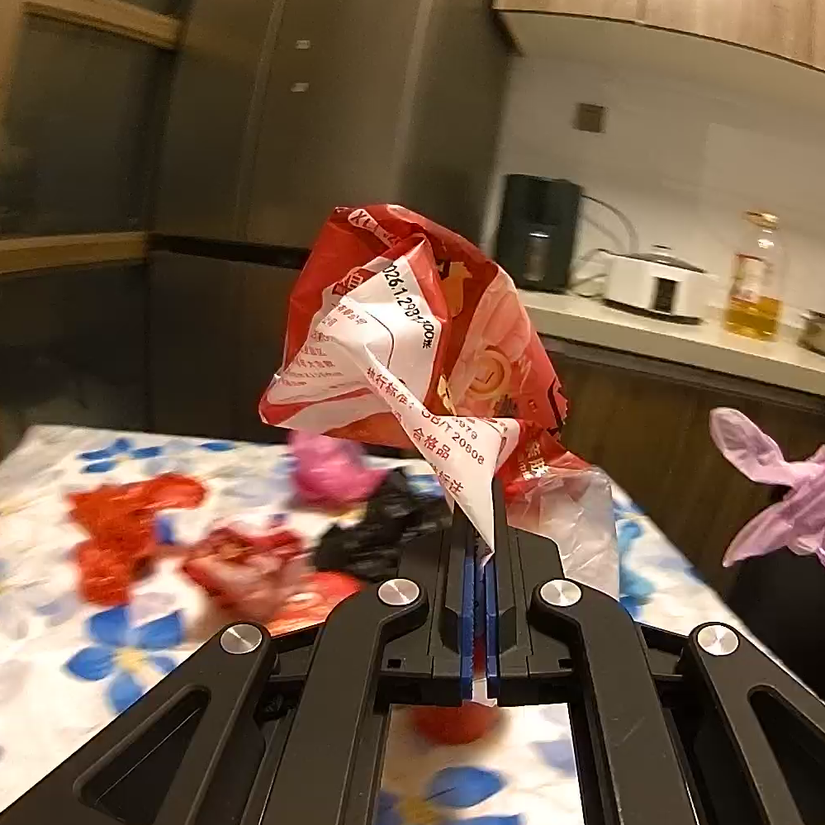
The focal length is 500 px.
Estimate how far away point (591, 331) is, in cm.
96.5
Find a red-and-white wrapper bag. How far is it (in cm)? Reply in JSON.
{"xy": [410, 343], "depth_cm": 11.1}
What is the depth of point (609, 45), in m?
1.16
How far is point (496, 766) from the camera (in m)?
0.22
